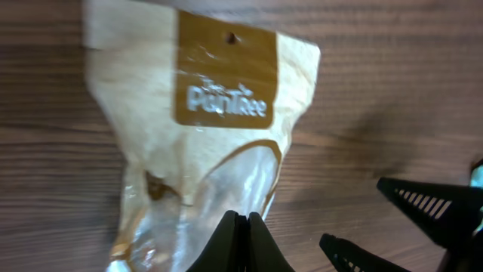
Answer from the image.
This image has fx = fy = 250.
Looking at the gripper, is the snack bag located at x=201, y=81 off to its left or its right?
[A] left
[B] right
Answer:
A
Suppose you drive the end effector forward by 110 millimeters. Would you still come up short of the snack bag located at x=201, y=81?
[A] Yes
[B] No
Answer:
B
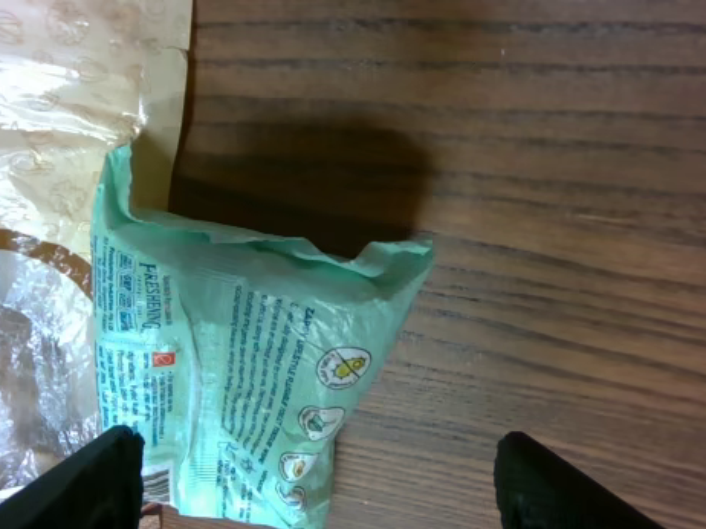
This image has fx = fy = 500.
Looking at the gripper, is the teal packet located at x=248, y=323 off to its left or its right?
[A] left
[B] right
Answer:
A
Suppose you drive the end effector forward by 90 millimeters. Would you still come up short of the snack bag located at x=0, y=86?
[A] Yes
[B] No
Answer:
B
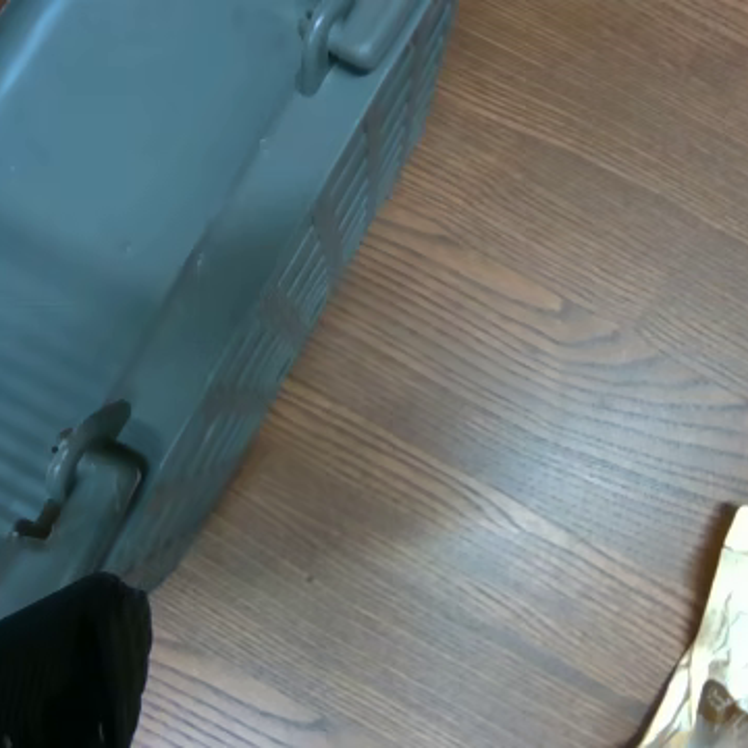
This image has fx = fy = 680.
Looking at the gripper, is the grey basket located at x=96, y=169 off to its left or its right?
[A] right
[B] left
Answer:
B
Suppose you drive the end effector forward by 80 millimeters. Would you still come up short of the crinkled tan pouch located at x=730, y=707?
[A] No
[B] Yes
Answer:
B
